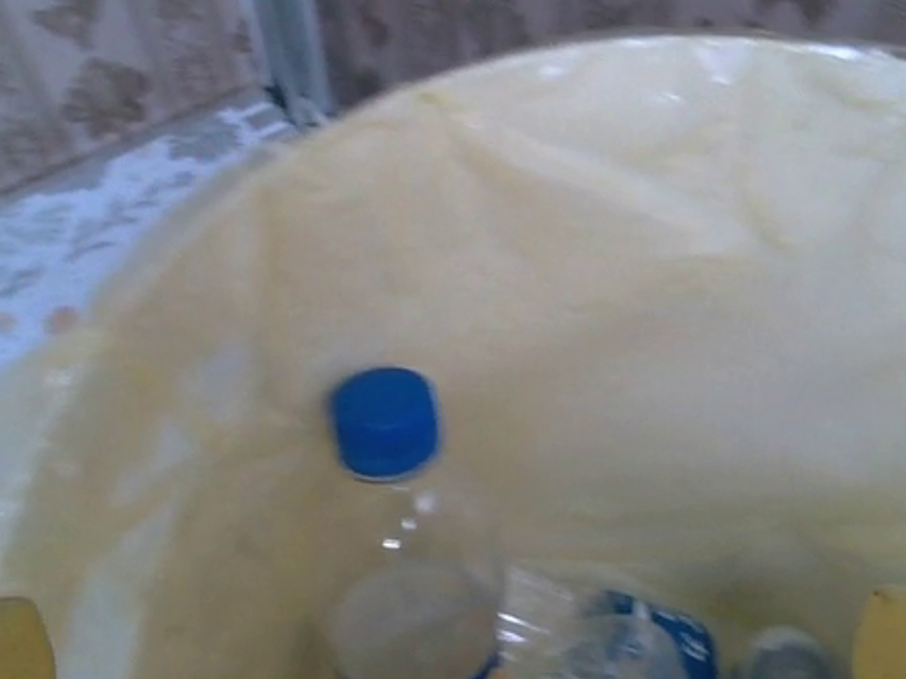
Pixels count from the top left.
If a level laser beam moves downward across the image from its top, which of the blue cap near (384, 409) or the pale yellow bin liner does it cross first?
The pale yellow bin liner
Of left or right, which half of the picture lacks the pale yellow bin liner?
Left
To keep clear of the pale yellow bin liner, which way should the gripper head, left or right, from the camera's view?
Left
